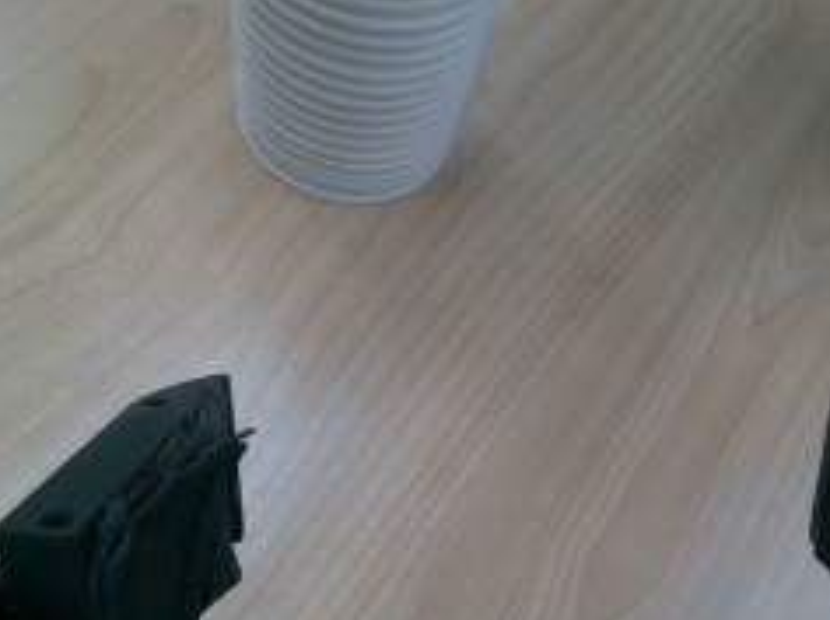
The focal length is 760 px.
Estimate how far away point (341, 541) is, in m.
0.205
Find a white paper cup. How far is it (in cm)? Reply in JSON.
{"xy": [355, 57], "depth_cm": 19.0}
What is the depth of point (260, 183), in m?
0.240
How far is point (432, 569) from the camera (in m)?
0.208
